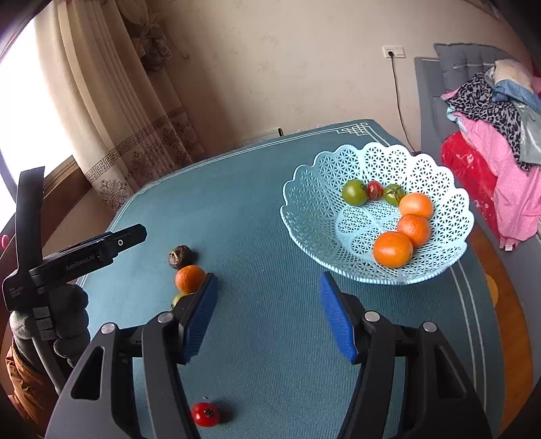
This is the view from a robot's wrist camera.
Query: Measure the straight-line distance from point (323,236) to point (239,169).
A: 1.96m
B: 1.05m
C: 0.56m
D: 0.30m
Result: D
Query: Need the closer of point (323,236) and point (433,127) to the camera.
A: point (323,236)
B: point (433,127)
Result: A
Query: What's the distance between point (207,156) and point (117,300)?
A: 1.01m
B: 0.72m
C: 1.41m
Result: C
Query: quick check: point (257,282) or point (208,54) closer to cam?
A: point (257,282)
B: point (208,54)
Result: A
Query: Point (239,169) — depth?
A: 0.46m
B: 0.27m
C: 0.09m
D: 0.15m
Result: A
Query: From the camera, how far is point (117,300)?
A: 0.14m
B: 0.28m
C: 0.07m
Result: B
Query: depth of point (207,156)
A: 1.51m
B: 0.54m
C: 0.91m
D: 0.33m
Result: A
